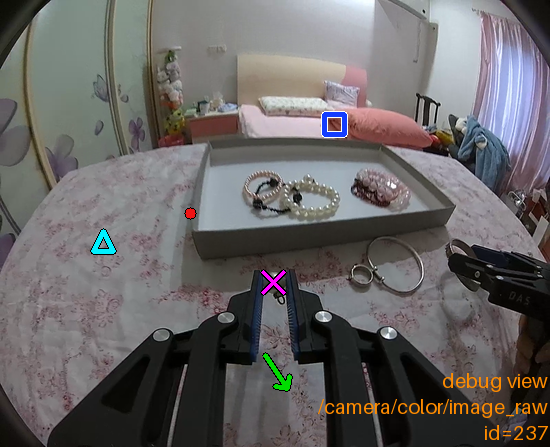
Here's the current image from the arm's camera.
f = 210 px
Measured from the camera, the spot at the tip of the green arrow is 106 mm away.
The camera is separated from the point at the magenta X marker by 125 mm.
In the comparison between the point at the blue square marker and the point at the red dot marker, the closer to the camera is the point at the red dot marker.
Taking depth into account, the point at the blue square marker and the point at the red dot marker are 1463 mm apart.
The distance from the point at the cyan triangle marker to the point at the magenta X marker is 205 mm.
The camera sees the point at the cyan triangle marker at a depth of 185 mm.
